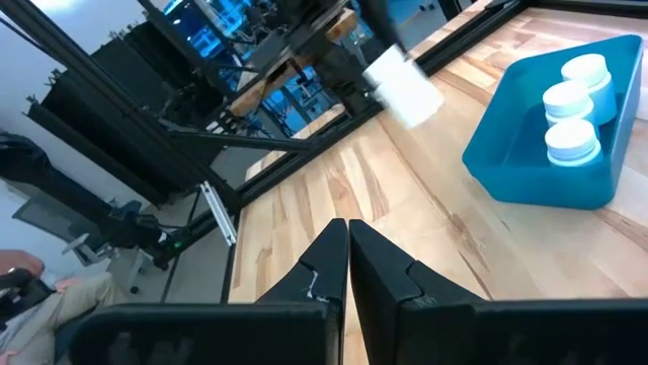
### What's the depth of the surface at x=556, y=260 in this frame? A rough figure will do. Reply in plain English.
The surface at x=556, y=260 sits about 12 inches away.

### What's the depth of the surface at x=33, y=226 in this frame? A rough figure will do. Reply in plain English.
The surface at x=33, y=226 sits about 105 inches away.

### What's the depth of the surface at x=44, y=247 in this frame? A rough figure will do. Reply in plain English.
The surface at x=44, y=247 sits about 106 inches away.

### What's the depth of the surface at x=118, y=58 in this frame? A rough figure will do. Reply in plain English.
The surface at x=118, y=58 sits about 133 inches away.

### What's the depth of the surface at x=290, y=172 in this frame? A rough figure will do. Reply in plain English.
The surface at x=290, y=172 sits about 29 inches away.

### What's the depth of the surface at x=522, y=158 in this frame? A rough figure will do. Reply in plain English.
The surface at x=522, y=158 sits about 16 inches away.

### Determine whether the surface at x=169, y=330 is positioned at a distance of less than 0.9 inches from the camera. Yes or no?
No.

